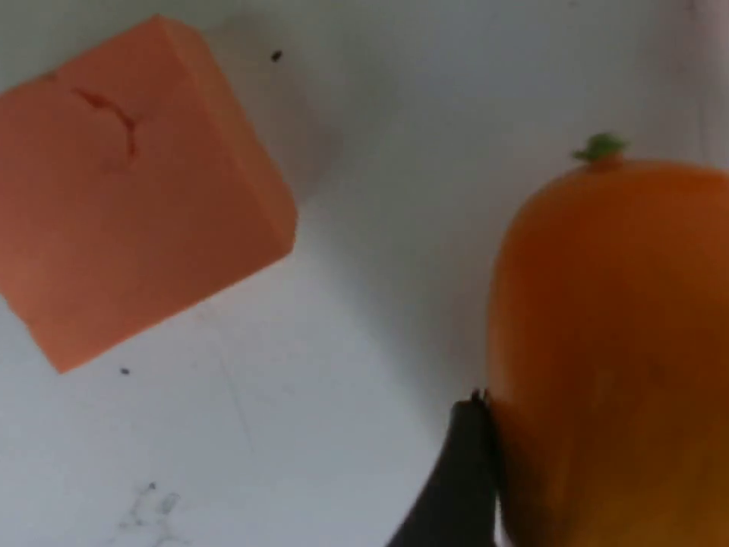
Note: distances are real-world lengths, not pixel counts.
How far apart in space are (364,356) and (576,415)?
5.6 cm

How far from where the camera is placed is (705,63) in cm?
12.7

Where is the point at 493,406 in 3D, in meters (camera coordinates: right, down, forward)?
(0.020, 0.020, 0.103)

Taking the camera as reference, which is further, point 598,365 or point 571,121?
point 571,121

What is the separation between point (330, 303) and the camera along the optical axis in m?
0.133

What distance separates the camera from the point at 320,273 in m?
0.131

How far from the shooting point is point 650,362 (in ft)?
0.283

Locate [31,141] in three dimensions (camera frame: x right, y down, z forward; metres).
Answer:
(-0.043, -0.017, 0.093)

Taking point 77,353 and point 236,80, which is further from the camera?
point 236,80

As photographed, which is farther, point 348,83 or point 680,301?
point 348,83

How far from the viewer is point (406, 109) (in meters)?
0.126

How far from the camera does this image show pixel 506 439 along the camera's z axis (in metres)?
0.096

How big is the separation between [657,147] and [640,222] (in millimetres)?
34

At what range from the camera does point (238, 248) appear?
9.7 cm

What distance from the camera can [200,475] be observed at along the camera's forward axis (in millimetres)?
138

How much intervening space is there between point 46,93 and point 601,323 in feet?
0.259

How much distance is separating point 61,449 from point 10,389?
0.048ft

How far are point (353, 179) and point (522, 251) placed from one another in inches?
1.35

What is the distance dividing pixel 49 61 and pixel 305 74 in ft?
0.139

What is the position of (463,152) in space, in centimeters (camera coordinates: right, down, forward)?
(1.9, -2.3, 12.8)

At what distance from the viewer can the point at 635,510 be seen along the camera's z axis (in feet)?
0.261
